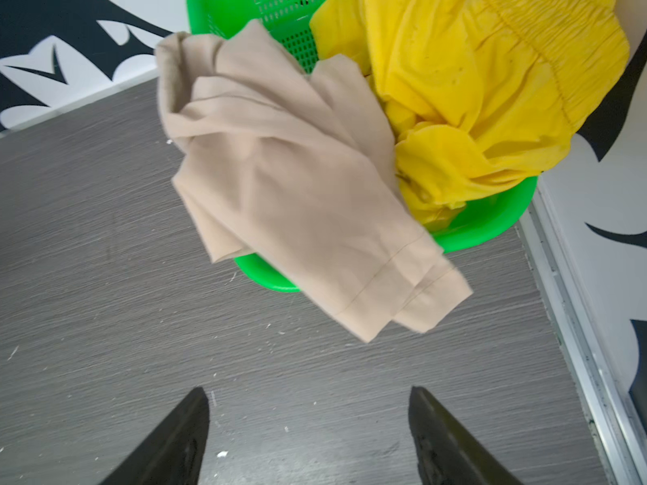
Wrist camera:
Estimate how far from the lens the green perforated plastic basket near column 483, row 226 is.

approx. 21.9 cm

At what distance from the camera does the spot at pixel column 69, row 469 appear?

approx. 32.4 cm

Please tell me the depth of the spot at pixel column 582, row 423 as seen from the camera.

approx. 27.1 cm

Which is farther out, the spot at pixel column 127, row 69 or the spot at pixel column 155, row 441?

the spot at pixel column 127, row 69

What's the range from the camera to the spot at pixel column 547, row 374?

approx. 28.2 cm

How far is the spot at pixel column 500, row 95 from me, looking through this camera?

approx. 21.0 cm

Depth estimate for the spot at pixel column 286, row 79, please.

approx. 19.3 cm

